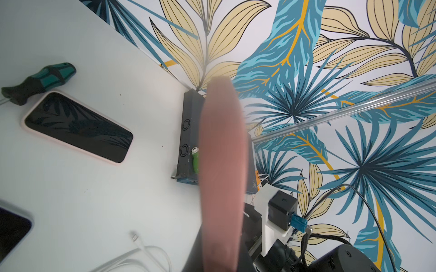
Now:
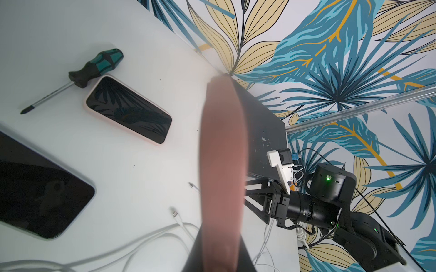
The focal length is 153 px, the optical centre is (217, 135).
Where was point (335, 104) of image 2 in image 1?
[292, 117]
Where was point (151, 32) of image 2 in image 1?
[112, 46]
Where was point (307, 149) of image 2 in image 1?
[271, 158]
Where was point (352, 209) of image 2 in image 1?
[310, 211]
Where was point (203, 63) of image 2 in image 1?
[169, 79]
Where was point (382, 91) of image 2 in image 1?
[325, 107]
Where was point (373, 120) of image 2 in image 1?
[322, 131]
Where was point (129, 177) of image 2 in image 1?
[79, 202]
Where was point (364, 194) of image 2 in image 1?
[318, 196]
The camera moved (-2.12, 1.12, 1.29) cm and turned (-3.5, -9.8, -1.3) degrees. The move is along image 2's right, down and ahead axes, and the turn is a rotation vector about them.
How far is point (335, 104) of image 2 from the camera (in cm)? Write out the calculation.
Same point in image 1: (292, 117)
Lens distortion: small
Corrected for the turn = (292, 117) rotated by (3.5, 9.8, 1.3) degrees = (329, 107)
Parallax in x = 329 - 335 = -6 px, too small to triangulate
Depth by eye: about 71.6 cm
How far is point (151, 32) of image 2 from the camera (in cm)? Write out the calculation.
Same point in image 1: (112, 46)
Lens distortion: small, but non-square pixels can throw off triangulation
Depth by eye: about 38.3 cm
